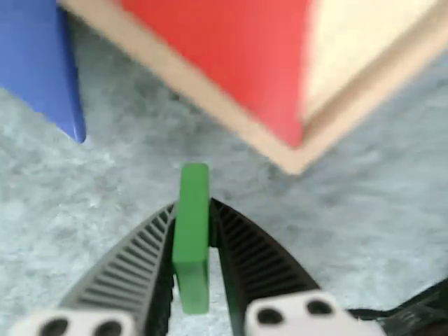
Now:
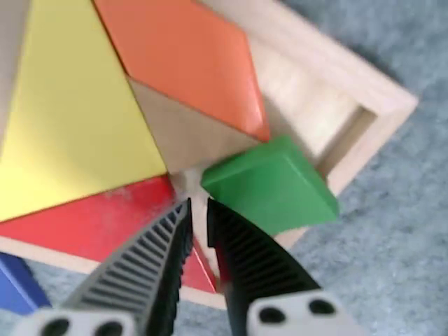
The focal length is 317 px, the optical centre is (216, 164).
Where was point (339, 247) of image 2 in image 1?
[401, 129]
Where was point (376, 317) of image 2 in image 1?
[398, 236]
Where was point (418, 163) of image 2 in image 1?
out of view
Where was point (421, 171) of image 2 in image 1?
out of view
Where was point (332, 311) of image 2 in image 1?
on the gripper
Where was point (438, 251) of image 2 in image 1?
out of view
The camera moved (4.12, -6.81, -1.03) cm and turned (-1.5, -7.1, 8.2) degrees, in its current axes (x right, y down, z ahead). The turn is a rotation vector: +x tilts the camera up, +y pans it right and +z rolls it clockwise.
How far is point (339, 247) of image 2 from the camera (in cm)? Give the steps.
In image 1: (401, 129)
Lens distortion: small
With the camera's turn undone = (401, 129) rotated by (1.5, 7.1, -8.2) degrees = (451, 86)
Disparity in y = 86 − 247 = -161 px
Pixels from centre = 86 − 164 = -78 px
Depth = (focal length × move down − pixels from centre × move ahead) / disparity = (317 × (-6.81) − (-78) × (-1.03)) / (-161) = (-2158.77 − 80.34) / (-161) = -2239.11 / (-161) = 13.9 cm
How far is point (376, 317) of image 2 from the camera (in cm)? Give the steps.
In image 1: (398, 236)
Lens distortion: small
With the camera's turn undone = (398, 236) rotated by (1.5, 7.1, -8.2) degrees = (462, 201)
Disparity in y = 201 − 317 = -116 px
Pixels from centre = 201 − 164 = 37 px
Depth = (focal length × move down − pixels from centre × move ahead) / disparity = (317 × (-6.81) − 37 × (-1.03)) / (-116) = (-2158.77 − (-38.11)) / (-116) = -2120.66 / (-116) = 18.3 cm
